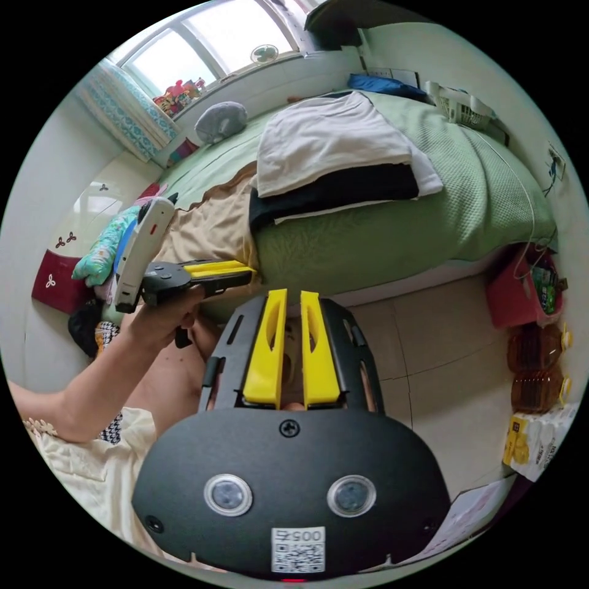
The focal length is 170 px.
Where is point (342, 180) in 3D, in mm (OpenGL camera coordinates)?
(74, 184, -228)

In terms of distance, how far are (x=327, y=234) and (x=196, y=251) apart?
0.331 m

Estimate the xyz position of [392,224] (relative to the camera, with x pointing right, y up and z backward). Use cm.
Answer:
(16.8, 12.7, -25.6)

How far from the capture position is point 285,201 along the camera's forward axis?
0.267m

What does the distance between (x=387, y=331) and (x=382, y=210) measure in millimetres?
570

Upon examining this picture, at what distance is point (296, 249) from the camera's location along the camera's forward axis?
0.310 meters

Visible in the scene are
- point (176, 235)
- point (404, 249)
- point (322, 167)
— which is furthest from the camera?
point (176, 235)

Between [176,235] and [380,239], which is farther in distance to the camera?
[176,235]

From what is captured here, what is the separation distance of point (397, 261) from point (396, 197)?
0.118m

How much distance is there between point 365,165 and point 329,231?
0.129 m

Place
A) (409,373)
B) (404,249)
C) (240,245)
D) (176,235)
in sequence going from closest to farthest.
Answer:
1. (404,249)
2. (240,245)
3. (176,235)
4. (409,373)

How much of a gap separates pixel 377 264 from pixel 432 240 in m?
0.120

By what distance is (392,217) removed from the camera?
0.819ft

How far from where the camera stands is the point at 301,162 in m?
0.241

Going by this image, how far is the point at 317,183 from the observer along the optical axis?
9.58 inches

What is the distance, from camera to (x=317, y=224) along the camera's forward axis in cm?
28.9

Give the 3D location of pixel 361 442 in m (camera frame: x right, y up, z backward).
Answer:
(0.021, -0.047, -0.041)

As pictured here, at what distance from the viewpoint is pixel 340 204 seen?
0.252m

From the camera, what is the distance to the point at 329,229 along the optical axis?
0.287 m

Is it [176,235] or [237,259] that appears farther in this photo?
[176,235]

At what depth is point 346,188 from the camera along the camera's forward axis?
9.17 inches

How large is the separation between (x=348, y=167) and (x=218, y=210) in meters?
0.368

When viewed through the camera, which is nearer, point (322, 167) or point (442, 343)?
point (322, 167)
